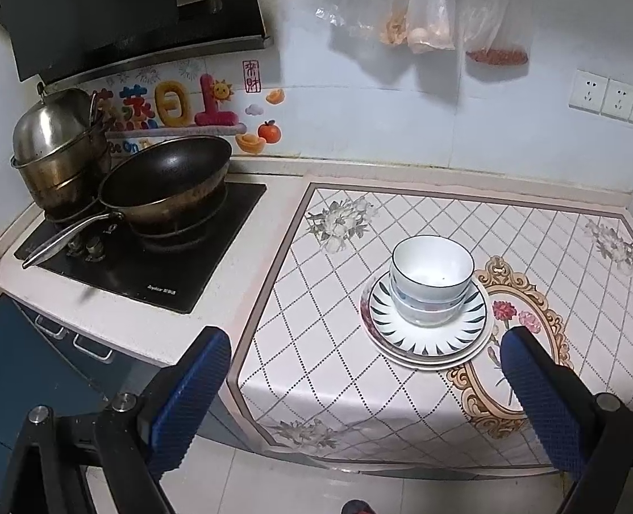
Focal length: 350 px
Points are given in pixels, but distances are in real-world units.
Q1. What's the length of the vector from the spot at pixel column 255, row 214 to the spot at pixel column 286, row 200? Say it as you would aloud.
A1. Eight centimetres.

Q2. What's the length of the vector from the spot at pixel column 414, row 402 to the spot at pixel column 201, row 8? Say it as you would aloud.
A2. Eighty centimetres.

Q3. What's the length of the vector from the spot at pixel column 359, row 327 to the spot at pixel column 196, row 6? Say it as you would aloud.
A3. Seventy centimetres.

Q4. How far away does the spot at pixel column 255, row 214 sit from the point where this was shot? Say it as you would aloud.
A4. Seventy-seven centimetres.

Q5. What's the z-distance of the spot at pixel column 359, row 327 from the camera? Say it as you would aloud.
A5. Fifty-three centimetres.

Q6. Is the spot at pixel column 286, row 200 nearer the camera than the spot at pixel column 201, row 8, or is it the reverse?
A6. The spot at pixel column 201, row 8.

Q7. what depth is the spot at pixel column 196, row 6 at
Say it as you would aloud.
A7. Fifty-five centimetres.

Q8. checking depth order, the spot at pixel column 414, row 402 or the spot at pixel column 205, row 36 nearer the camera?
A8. The spot at pixel column 414, row 402.

